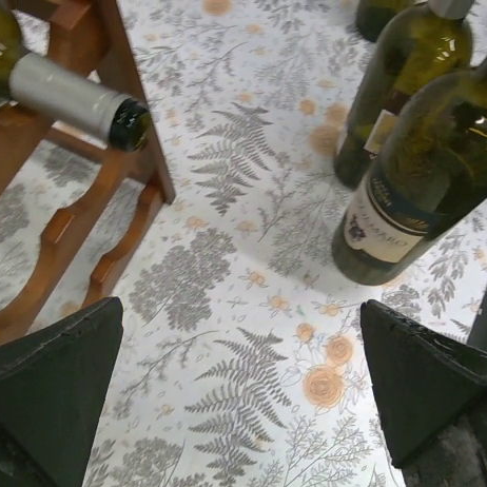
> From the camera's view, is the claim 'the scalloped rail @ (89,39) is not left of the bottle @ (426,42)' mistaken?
Yes.
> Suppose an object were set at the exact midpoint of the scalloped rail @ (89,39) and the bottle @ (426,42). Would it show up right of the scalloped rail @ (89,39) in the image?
Yes.
